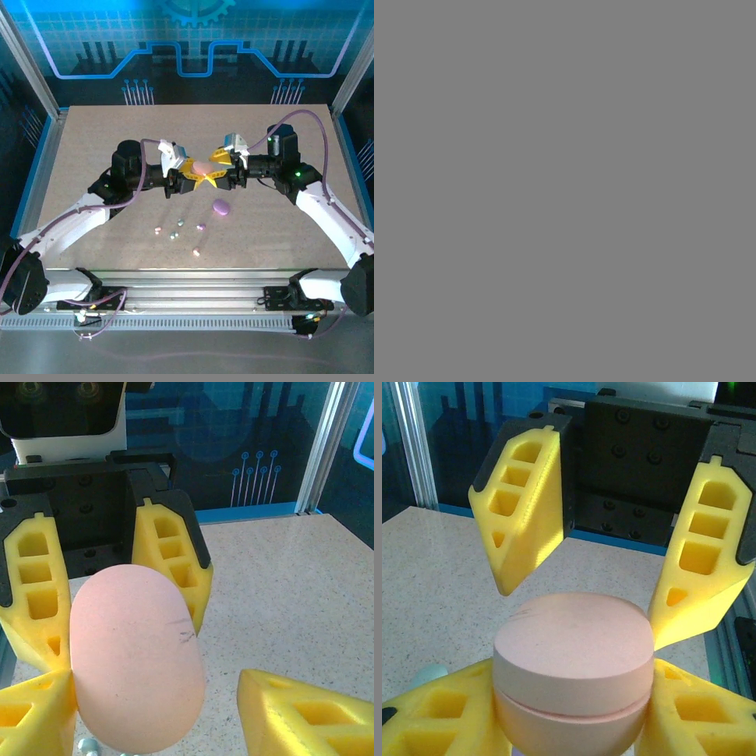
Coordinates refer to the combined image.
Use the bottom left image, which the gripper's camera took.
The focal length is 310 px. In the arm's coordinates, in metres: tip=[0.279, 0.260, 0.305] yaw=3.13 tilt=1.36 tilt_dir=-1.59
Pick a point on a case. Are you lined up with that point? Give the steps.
Case: at (135, 662)
Going straight down, the gripper lands at: (160, 685)
Error right in the picture ≈ -0.007 m
Error up in the picture ≈ 0.001 m
Picture right, in the arm's axes = (cos(yaw), sin(yaw)) = (cos(3.13), sin(3.13)) = (-1.000, 0.012)
Picture up, in the arm's axes = (-sin(yaw), cos(yaw)) = (-0.012, -1.000)
Move = error right × picture right + error up × picture up = -0.007 × (-1.000, 0.012) + 0.001 × (-0.012, -1.000) = (0.007, -0.001) m
Target = tip + move = (0.279, 0.260) + (0.007, -0.001) = (0.286, 0.259) m
Length of the move = √(0.007² + (-0.001)²) = 0.007 m
Lined up (within 0.02 m)? 0.007 < 0.02, so yes
